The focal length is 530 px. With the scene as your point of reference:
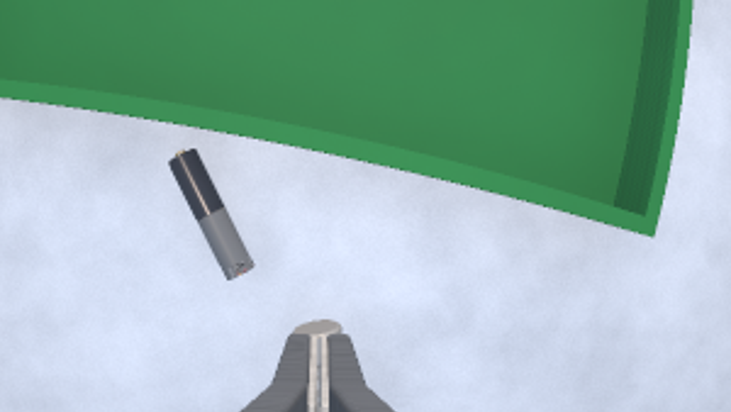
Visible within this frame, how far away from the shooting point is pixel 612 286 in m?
0.187

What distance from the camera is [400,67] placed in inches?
6.70

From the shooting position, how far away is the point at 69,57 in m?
0.160

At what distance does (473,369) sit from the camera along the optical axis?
0.608ft

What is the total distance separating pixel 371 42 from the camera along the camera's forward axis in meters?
0.169

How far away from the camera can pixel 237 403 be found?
0.180 metres

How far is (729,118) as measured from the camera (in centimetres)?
18.5

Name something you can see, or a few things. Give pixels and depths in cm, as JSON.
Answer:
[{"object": "battery", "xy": [210, 213], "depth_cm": 16.2}]

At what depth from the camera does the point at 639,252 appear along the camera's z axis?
0.612 ft
